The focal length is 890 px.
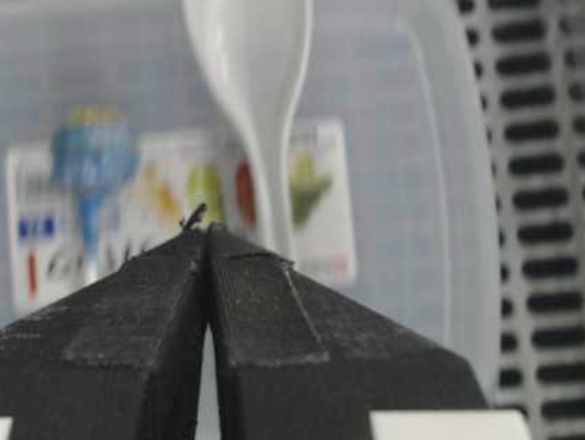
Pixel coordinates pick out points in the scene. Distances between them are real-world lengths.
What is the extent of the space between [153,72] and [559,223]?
0.191 m

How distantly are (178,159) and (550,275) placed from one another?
17.9cm

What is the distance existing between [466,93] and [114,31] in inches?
4.92

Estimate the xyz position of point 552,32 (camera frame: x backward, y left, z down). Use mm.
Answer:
(-393, -112, -81)

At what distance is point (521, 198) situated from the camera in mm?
394

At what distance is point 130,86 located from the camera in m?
0.308

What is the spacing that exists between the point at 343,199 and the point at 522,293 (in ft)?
0.379

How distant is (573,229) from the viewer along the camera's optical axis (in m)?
0.389

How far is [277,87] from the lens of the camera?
292mm

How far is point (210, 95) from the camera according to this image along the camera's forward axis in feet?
1.014

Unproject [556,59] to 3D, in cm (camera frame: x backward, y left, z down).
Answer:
(-39.1, -11.3, -6.9)

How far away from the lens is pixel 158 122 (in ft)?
1.002

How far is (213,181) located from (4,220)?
0.072 metres

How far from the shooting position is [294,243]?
0.301 m

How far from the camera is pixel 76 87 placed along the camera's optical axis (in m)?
0.306

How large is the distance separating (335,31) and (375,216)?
0.221 feet

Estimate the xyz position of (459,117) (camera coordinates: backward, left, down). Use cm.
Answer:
(-31.2, -5.8, -3.6)

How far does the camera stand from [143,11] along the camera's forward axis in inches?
12.27
